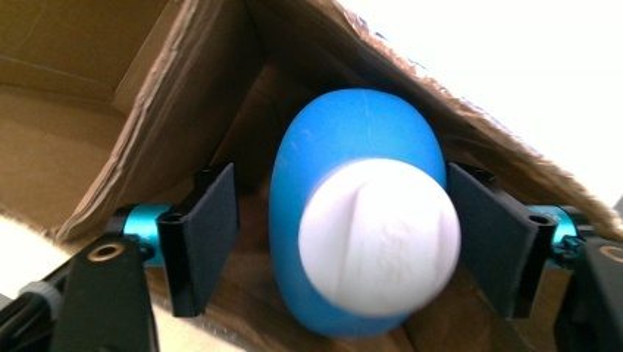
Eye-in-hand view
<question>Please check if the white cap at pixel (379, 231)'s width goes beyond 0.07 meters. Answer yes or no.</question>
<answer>No</answer>
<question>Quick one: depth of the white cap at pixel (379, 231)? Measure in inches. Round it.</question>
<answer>2 inches, roughly.</answer>
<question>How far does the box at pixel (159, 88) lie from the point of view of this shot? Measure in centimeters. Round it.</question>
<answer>Maybe 9 centimeters.</answer>
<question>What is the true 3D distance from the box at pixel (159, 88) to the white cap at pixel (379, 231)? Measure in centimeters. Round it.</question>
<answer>Close to 7 centimeters.</answer>
